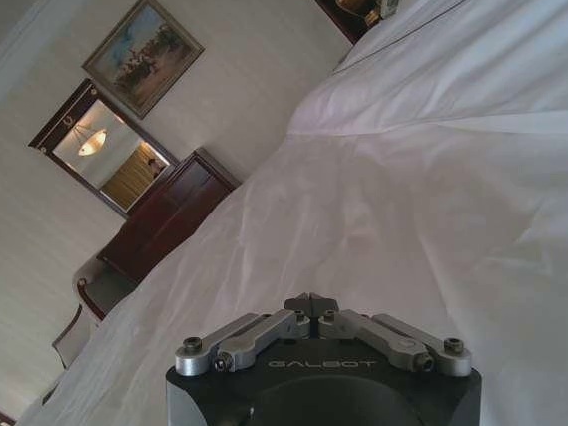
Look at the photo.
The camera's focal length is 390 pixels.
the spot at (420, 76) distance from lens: 19.1 inches
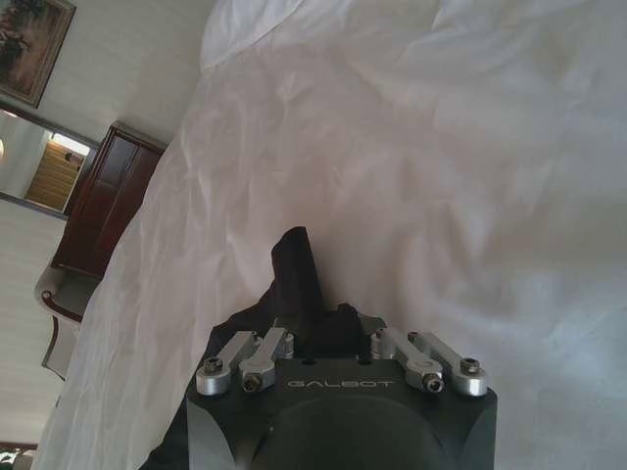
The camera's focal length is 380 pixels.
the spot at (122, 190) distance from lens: 112.2 inches
